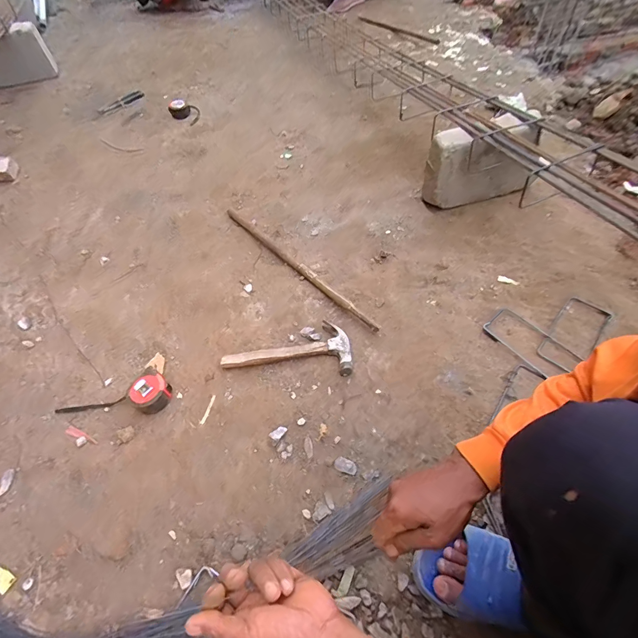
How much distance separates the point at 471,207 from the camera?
1035 mm

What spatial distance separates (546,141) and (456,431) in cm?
98.1

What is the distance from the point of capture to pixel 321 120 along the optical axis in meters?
1.35

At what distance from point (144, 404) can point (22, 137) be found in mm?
1353

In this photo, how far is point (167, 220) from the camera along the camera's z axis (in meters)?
1.08

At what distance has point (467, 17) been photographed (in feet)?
6.07

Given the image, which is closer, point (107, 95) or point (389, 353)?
point (389, 353)

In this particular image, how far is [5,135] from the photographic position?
4.635ft

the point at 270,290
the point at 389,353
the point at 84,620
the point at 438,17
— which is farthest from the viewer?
the point at 438,17

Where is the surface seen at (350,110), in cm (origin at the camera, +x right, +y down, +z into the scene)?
(11.7, -76.8, 136.5)

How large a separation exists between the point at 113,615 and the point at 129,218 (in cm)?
94.7

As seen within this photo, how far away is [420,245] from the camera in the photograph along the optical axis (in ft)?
3.20

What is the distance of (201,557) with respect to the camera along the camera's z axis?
585 mm

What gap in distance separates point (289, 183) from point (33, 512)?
39.20 inches

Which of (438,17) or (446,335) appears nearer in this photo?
(446,335)

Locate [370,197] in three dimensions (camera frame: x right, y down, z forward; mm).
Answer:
(151, -356, 1084)

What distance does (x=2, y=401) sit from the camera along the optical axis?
76.0cm

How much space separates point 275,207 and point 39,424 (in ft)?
2.54

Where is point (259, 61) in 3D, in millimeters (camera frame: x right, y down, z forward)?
(-272, -1174, 1689)

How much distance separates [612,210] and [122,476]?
3.289ft

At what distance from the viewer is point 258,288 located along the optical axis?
0.91 meters

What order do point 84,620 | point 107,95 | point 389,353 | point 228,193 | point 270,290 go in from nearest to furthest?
point 84,620
point 389,353
point 270,290
point 228,193
point 107,95

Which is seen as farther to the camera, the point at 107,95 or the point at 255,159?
the point at 107,95
